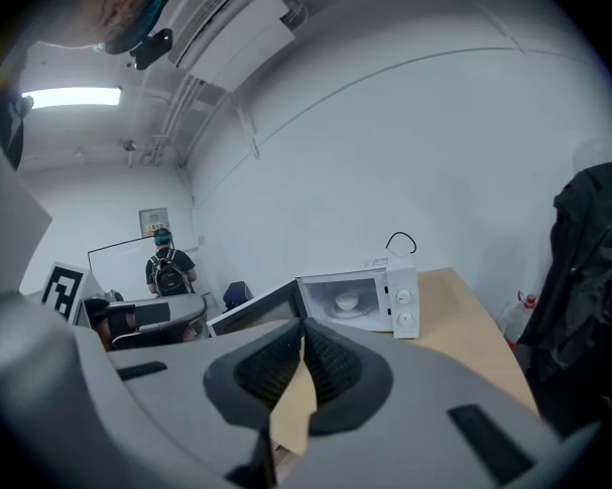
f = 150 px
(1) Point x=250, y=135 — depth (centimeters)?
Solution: Roughly 124.6 centimeters from the viewpoint.
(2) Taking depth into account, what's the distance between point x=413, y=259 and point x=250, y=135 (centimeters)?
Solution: I'd say 170.8 centimeters.
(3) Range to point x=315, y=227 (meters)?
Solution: Maybe 1.094 meters.
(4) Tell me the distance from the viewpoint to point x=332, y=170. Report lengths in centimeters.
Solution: Estimated at 94.5 centimeters.
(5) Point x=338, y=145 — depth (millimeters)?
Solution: Estimated at 888 millimeters.
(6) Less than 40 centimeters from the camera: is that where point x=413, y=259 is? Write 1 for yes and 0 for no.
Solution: 0
